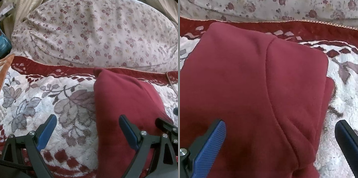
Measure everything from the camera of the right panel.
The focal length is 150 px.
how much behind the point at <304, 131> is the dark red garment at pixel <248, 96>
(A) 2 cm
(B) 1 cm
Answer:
A
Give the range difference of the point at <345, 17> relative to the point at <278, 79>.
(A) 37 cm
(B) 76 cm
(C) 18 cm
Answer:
C
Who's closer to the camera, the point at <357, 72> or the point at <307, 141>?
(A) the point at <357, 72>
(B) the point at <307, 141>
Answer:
B
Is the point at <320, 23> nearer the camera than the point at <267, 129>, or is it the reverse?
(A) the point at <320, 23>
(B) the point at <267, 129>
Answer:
B
